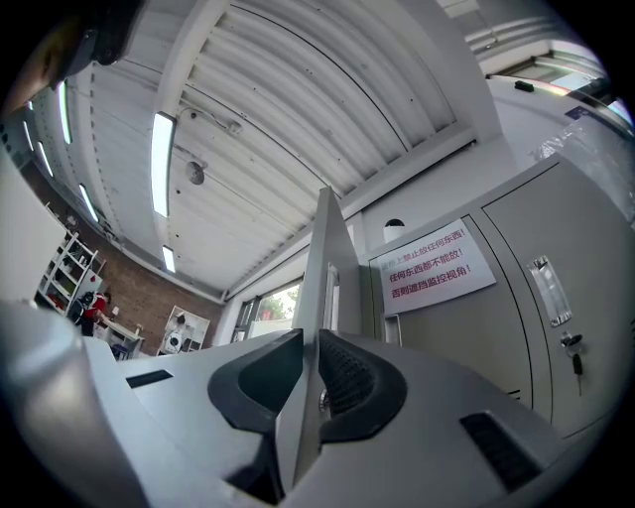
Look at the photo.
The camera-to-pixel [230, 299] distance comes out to 3.64 meters.
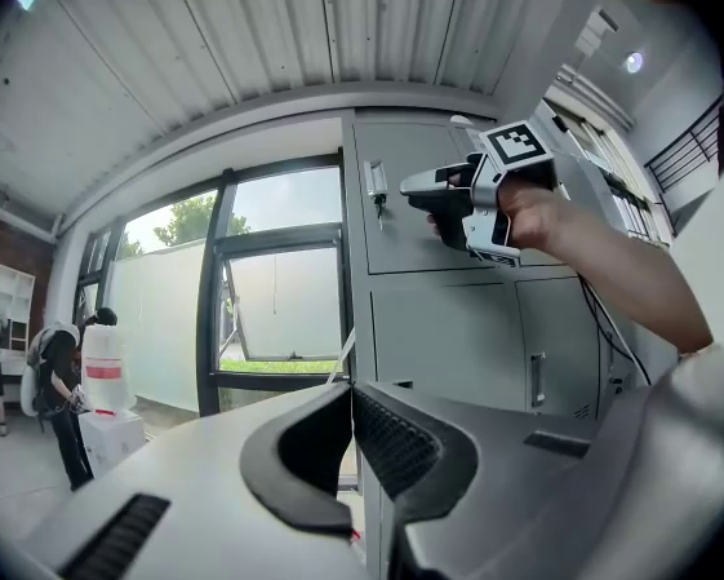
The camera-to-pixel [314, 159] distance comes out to 1.30 meters.
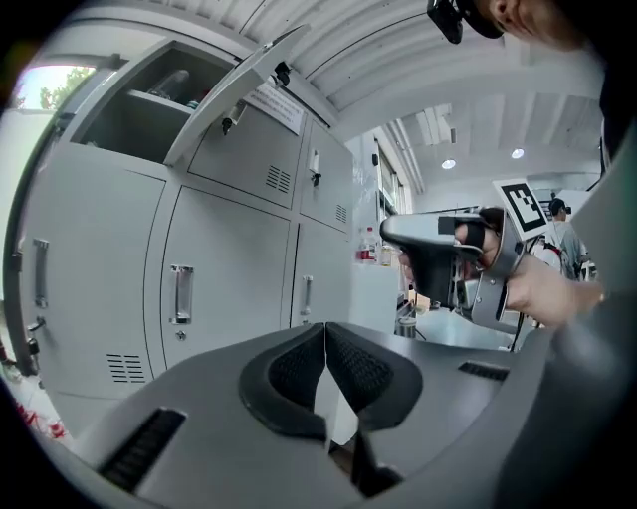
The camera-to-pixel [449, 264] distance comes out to 0.14 meters.
